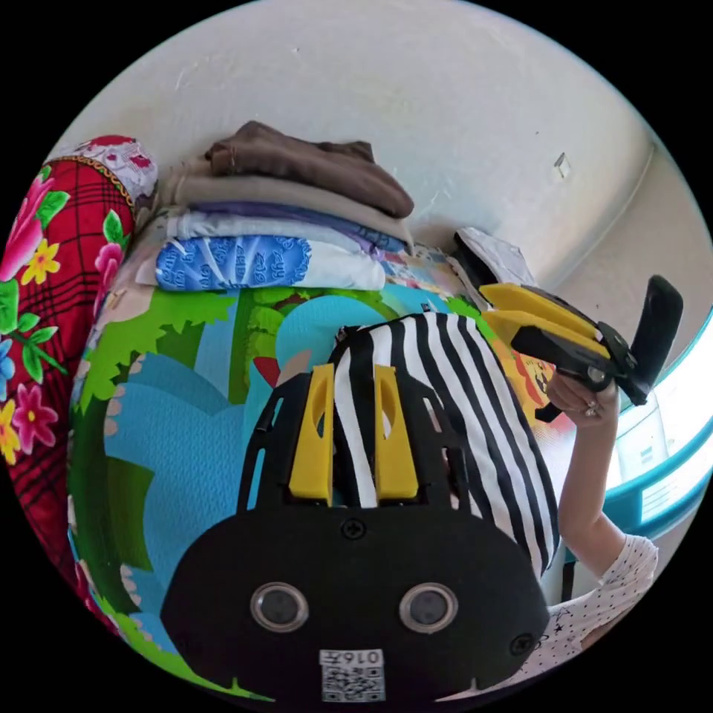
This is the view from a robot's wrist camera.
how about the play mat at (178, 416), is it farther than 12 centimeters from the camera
yes
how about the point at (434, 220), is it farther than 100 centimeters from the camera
no
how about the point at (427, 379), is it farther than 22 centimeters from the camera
yes
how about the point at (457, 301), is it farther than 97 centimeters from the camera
no
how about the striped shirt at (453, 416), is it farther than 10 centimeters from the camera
yes
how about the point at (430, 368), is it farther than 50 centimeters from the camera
no
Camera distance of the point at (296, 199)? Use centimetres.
23.6 centimeters
